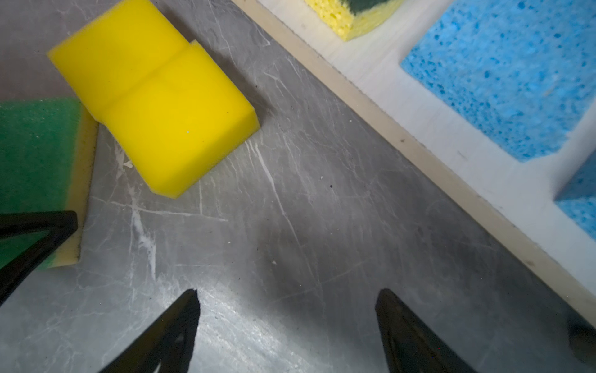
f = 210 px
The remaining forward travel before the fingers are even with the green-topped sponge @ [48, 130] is 9.2cm.
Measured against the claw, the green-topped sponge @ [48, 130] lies left.
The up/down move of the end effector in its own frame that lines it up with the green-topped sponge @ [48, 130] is 5.0cm up.
